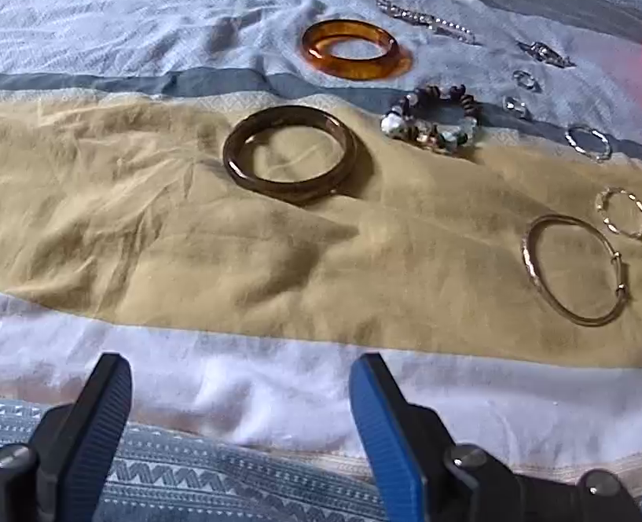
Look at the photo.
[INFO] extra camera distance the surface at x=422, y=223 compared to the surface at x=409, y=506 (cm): 17
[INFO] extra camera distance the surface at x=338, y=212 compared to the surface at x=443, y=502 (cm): 17
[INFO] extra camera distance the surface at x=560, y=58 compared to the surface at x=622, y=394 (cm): 18
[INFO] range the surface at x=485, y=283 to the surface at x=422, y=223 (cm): 4
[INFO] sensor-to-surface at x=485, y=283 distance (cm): 23
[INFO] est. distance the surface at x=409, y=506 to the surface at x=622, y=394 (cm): 18
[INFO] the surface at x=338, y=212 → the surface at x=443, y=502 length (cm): 19
